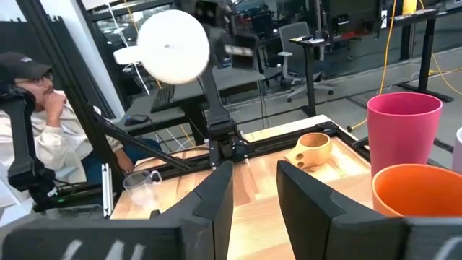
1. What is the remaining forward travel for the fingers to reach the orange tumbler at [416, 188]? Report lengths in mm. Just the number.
97
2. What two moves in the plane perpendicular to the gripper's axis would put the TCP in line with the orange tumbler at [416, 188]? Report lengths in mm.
right by 166; down by 78
